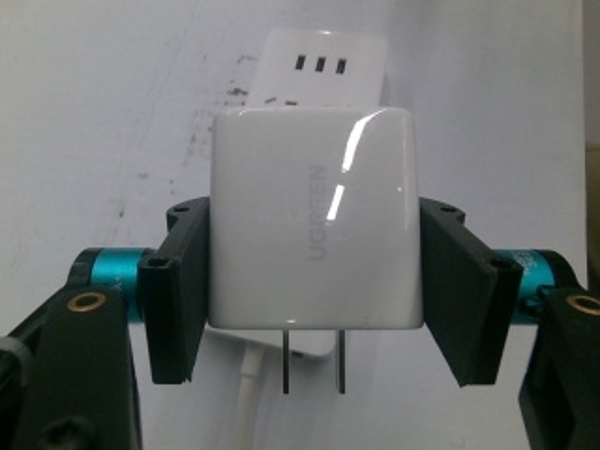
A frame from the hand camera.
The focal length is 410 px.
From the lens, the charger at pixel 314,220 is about 3.6in away.
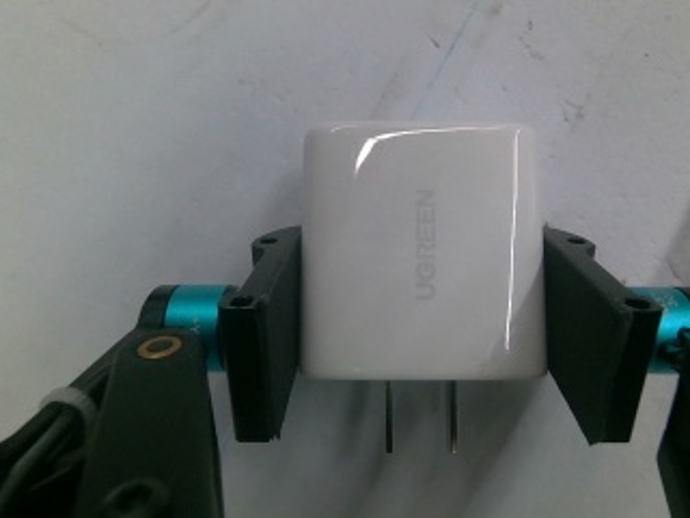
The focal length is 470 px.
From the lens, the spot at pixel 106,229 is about 4.6in away.
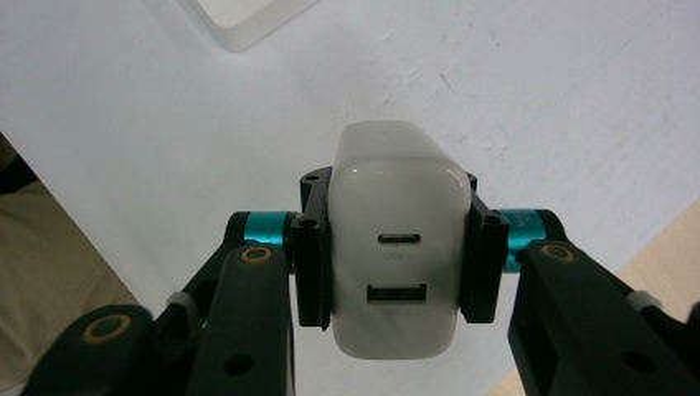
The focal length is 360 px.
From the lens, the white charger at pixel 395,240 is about 3.5in away.
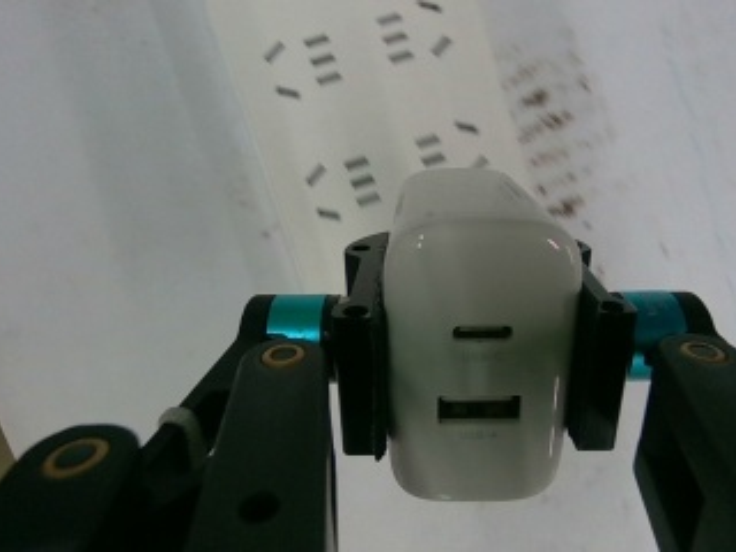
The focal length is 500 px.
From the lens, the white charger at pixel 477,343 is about 3.3in away.
